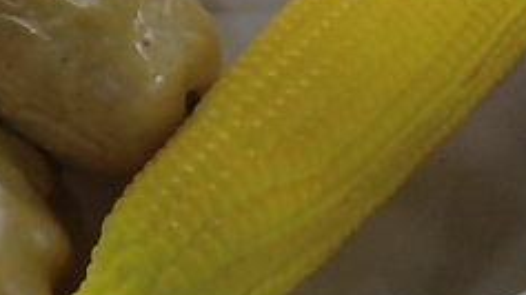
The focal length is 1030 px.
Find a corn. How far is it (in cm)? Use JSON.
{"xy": [429, 5], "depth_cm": 22.4}
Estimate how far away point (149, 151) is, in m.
0.226
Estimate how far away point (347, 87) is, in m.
0.217
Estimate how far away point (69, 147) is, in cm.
22.9
